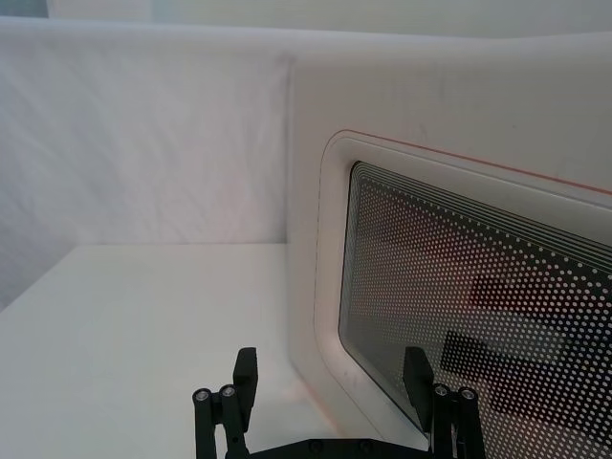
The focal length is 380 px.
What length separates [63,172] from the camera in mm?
505

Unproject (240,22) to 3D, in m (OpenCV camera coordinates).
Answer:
(-0.102, -0.307, 0.558)

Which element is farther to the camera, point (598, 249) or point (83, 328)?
point (83, 328)

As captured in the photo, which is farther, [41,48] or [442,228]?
[41,48]

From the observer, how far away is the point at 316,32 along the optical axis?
48.2cm

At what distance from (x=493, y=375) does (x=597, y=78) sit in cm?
11.3

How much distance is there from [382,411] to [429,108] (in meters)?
0.170

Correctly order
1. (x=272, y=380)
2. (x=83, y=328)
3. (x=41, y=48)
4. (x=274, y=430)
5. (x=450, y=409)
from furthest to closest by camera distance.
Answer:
1. (x=41, y=48)
2. (x=83, y=328)
3. (x=272, y=380)
4. (x=274, y=430)
5. (x=450, y=409)

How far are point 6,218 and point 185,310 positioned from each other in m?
0.320

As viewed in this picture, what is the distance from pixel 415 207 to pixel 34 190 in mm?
539

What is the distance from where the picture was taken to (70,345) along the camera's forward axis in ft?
1.150

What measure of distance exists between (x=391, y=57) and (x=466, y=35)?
1.733 ft

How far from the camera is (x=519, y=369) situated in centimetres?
14.2

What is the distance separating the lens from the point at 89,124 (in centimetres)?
48.3

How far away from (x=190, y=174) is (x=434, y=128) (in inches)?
17.12

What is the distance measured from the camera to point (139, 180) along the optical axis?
521 millimetres

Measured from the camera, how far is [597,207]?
10.4cm

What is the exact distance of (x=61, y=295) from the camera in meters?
0.421

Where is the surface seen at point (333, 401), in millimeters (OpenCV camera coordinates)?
(17, 126, 277)

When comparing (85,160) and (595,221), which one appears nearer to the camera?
(595,221)

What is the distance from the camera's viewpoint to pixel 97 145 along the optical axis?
19.52 inches

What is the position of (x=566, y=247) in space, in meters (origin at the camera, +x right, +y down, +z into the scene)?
(0.083, 0.006, 0.121)

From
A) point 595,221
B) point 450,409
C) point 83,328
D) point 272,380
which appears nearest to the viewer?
point 595,221
